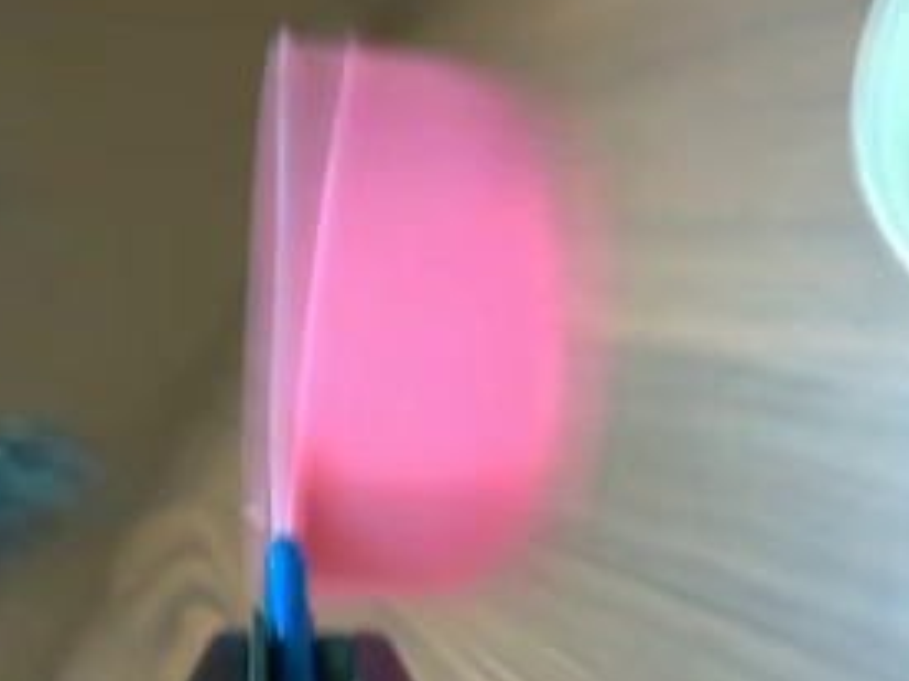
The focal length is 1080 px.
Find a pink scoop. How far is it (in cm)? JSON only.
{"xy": [408, 378], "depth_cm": 10.4}
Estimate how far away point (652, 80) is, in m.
0.499
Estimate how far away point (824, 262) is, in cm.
35.4
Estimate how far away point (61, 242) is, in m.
0.844
